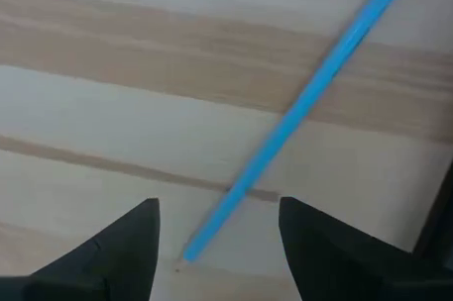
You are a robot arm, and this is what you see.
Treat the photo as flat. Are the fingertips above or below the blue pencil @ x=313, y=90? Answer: below
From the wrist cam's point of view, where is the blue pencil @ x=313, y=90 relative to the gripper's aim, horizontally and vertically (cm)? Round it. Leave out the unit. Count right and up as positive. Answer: 4, 3
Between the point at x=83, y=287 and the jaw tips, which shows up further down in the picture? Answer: the point at x=83, y=287
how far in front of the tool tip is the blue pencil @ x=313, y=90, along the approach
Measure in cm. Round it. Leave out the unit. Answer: 4
